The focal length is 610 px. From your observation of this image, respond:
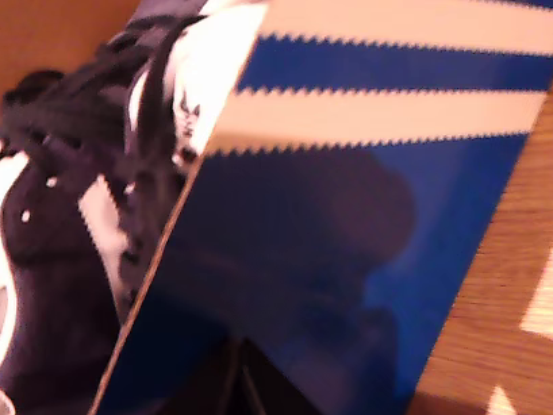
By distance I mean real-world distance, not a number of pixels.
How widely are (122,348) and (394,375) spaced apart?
0.096 meters

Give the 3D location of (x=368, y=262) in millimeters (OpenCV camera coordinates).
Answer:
(23, 14, 155)

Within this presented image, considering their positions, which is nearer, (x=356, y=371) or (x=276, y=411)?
(x=276, y=411)

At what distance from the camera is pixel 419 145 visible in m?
0.154

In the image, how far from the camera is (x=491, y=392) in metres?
0.183

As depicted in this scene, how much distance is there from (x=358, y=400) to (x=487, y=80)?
0.092 meters

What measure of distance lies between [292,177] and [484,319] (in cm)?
9.6

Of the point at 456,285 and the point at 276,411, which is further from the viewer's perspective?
the point at 456,285

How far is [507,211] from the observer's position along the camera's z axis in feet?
0.646

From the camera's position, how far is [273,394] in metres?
0.103

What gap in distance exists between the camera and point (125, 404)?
0.114 meters

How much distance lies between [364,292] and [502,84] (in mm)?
69

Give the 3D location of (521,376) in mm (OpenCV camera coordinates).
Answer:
(69, 48, 179)

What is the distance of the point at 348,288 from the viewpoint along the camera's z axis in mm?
152

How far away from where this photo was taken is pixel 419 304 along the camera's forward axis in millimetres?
179

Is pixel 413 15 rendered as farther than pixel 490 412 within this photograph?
No

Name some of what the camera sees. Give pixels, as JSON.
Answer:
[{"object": "dark shoe", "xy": [45, 252]}]

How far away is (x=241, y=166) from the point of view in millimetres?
117
